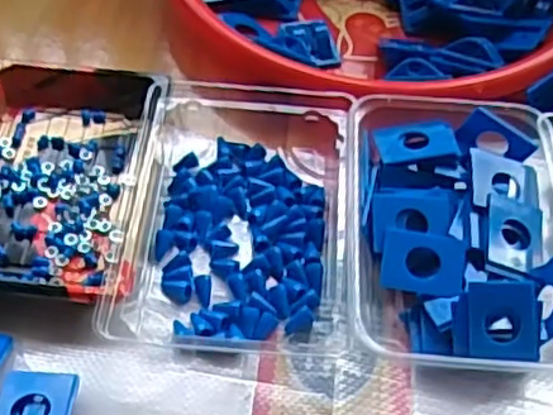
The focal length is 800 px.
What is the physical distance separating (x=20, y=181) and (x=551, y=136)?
0.30 metres

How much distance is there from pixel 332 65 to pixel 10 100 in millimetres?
206

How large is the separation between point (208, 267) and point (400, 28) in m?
0.24

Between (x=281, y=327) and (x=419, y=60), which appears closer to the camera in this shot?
(x=281, y=327)

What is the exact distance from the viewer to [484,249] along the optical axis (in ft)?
1.35

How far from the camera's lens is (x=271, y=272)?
42.1 cm

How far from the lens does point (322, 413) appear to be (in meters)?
0.38

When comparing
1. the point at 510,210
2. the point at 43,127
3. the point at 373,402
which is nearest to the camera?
the point at 373,402

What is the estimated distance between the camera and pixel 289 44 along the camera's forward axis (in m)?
0.50

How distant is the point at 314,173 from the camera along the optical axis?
1.561 feet

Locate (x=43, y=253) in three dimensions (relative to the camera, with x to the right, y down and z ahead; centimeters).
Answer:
(-12.4, 2.5, 42.7)

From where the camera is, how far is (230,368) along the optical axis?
1.299 ft

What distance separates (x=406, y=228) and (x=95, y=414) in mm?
181

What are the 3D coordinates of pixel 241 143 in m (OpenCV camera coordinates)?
(-0.021, -0.039, 0.484)

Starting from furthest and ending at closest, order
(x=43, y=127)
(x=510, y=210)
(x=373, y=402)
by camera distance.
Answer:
1. (x=43, y=127)
2. (x=510, y=210)
3. (x=373, y=402)

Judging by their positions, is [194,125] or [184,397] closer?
[184,397]

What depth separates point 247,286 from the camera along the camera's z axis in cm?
41.6

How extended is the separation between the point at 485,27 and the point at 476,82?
2.82 inches

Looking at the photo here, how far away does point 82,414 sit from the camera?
373mm

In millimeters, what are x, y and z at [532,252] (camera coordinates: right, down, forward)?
(133, 23, 421)

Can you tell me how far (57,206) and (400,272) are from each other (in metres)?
0.19

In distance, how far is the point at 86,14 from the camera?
1.865ft

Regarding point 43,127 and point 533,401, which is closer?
point 533,401
